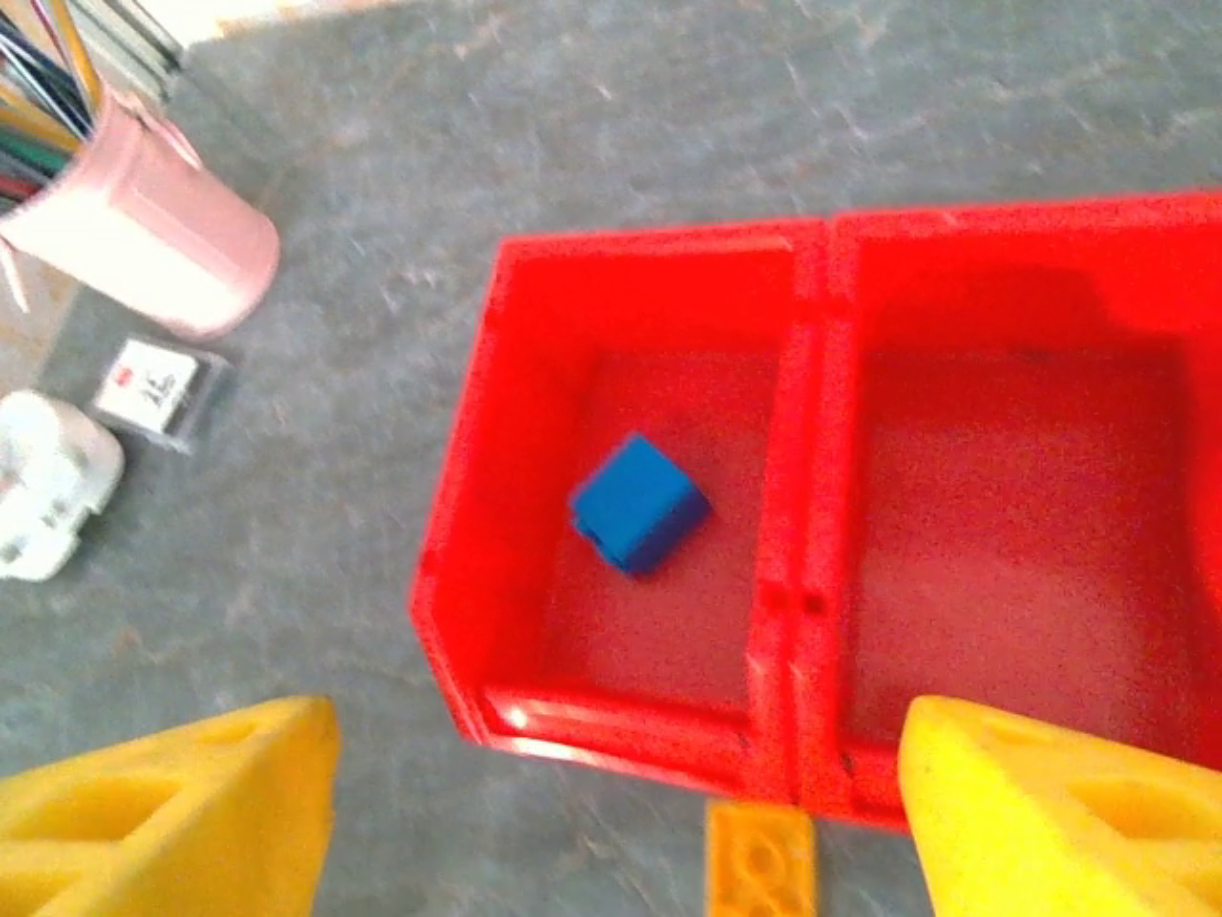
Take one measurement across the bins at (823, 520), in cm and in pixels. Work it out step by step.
Real size ≈ 18.3 cm
Edges: (804, 219), (842, 820)
Size in pixels = sqrt((842 - 804)^2 + (820 - 219)^2) = 602 px
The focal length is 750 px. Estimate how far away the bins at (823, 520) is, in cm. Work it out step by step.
Depth = focal length * real size / size in pixels = 750 * 18.3 / 602 = 22.8 cm
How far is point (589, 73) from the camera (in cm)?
41.2
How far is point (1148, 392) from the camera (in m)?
0.26
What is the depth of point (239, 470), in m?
0.40
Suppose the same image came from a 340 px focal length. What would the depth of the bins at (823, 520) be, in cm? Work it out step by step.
Depth = focal length * real size / size in pixels = 340 * 18.3 / 602 = 10.3 cm
